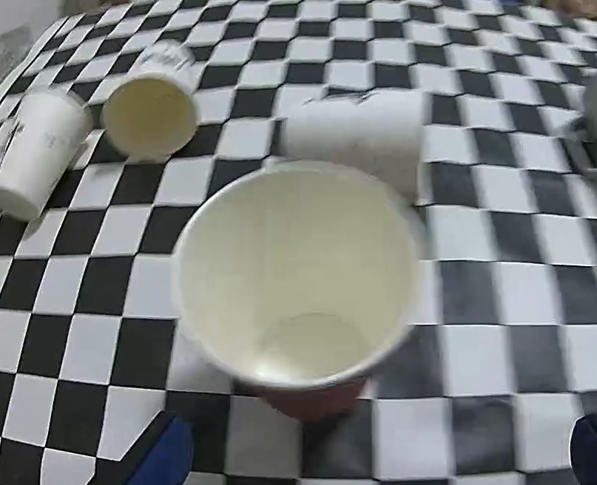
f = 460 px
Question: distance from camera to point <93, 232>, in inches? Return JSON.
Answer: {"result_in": 12.4}

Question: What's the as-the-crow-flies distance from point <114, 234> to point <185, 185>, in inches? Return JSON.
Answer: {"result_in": 2.5}

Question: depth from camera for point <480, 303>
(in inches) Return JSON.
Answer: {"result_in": 10.1}

